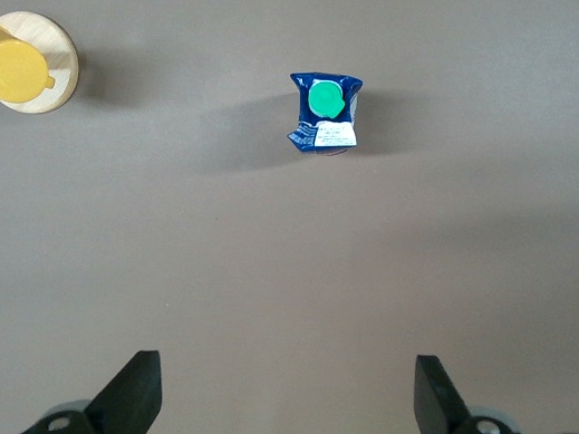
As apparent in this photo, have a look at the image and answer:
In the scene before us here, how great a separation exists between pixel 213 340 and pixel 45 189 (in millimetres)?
328

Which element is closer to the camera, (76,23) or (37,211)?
(76,23)

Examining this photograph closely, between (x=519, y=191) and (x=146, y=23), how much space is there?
0.554m

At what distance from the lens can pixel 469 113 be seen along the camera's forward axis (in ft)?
1.858

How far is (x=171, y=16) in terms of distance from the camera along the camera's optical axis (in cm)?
57.7

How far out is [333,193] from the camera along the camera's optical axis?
1.979 feet

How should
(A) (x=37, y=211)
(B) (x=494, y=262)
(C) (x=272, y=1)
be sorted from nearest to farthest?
(C) (x=272, y=1)
(B) (x=494, y=262)
(A) (x=37, y=211)

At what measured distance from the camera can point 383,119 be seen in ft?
1.897

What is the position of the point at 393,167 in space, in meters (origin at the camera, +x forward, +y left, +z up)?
(0.589, -0.144, 0.068)

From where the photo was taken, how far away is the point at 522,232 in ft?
1.937

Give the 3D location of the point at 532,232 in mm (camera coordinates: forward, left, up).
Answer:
(589, -344, -22)

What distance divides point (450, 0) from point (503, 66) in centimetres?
11.1

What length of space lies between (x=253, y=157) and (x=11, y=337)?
470 mm

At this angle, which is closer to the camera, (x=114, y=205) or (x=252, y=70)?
(x=252, y=70)

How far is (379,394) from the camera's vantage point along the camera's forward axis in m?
0.656

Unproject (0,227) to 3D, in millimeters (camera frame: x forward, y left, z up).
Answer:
(654, 421, -15)

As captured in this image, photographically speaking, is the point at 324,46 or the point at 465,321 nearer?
the point at 324,46

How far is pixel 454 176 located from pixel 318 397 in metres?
0.390

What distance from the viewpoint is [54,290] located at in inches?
26.27

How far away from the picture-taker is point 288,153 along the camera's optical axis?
59.8cm

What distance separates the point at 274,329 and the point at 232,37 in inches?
16.40

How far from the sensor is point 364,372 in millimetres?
651

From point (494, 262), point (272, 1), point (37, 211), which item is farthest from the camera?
point (37, 211)
